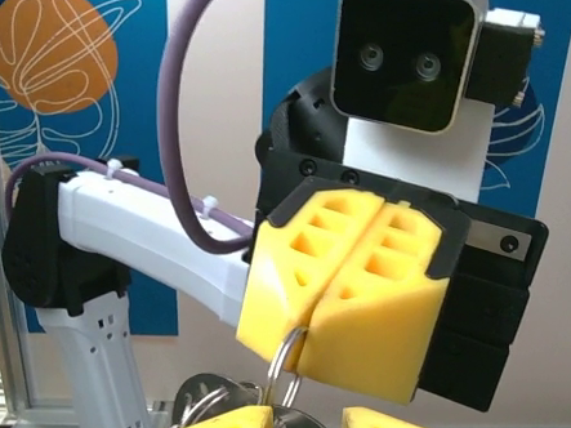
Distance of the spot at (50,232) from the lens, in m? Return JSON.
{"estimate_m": 0.383}
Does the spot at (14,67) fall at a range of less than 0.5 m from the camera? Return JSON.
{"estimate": false}
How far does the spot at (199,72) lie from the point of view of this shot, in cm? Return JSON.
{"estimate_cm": 68.8}
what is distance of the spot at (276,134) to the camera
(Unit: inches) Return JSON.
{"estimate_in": 10.5}
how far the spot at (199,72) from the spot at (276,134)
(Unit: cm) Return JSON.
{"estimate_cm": 45.9}
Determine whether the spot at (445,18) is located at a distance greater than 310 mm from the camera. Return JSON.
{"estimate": false}
